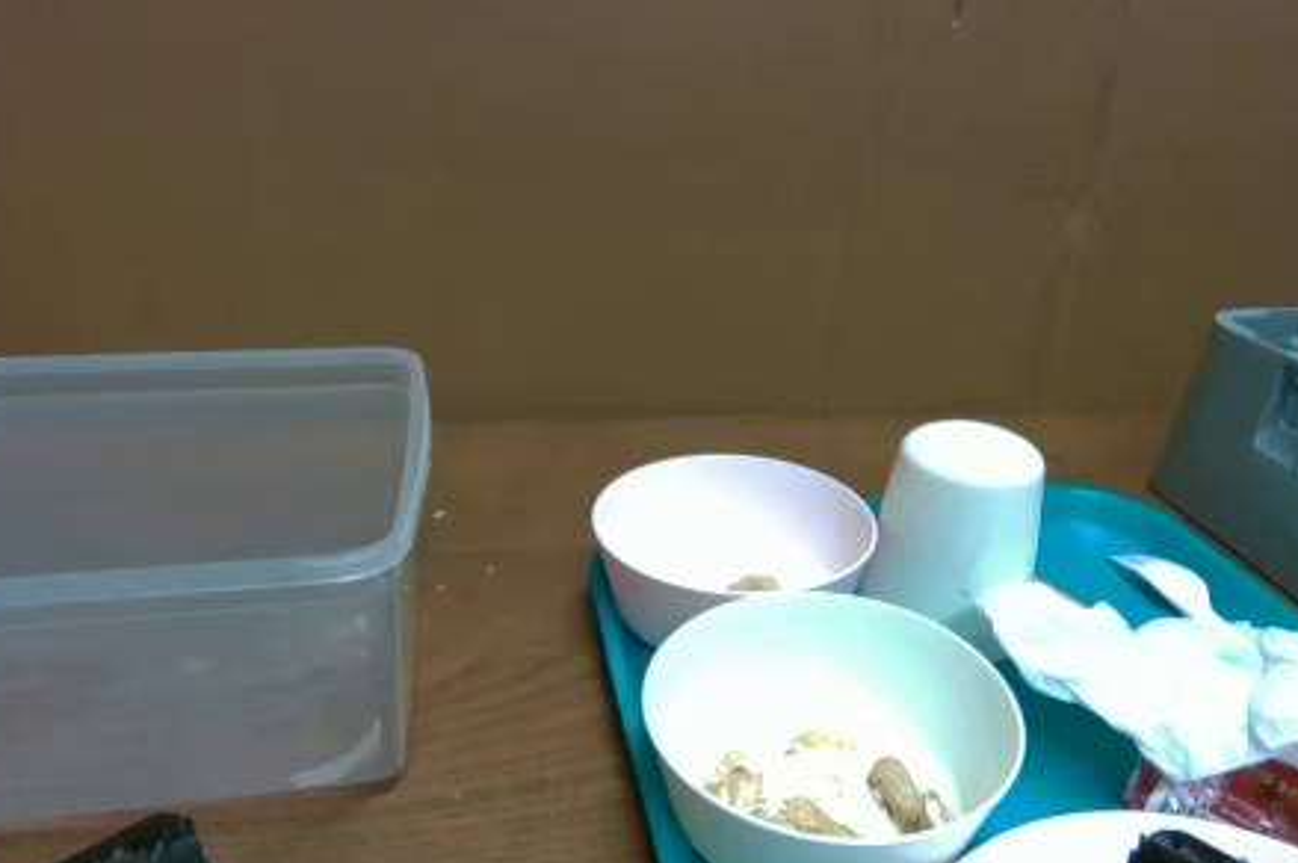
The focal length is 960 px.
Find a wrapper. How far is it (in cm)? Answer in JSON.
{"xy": [1231, 793], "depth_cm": 30.3}
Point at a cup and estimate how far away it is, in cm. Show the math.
Location: (959, 512)
Endpoints: (883, 509), (1036, 553)
Size in the image = sqrt((1036 - 883)**2 + (553 - 509)**2) = 159 px
Actual size ~ 6.4 cm
Distance from the camera = focal length * actual size / size in the image = 960 * 6.4 / 159 = 38.6 cm
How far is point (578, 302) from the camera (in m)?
0.582
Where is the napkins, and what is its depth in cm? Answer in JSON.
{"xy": [1231, 690], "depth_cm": 31.9}
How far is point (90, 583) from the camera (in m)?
0.265
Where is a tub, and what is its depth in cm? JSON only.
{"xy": [81, 586], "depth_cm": 26.4}
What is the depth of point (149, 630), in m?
0.273
